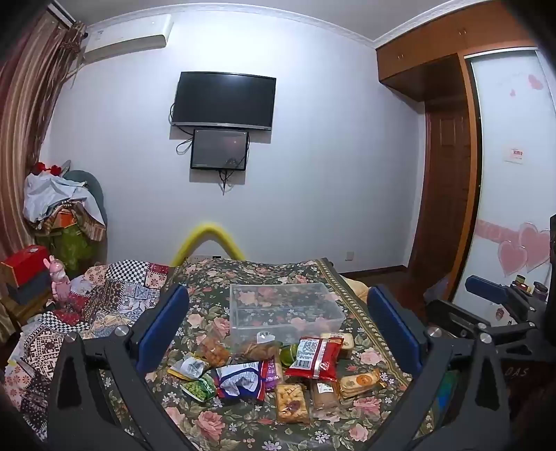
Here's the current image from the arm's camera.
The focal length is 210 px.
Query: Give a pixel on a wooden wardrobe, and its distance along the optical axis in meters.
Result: (452, 156), 1.48 metres
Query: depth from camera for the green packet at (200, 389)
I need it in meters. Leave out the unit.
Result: 0.27
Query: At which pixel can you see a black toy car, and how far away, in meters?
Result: Black toy car not visible
